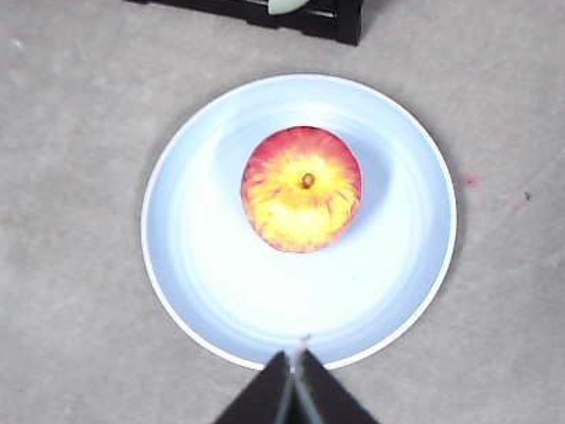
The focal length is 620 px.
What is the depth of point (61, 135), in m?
0.453
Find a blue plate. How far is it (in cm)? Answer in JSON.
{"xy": [247, 299], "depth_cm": 40.6}
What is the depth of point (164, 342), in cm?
40.3
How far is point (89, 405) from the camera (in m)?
0.396
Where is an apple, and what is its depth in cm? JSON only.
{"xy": [302, 178], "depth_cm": 35.5}
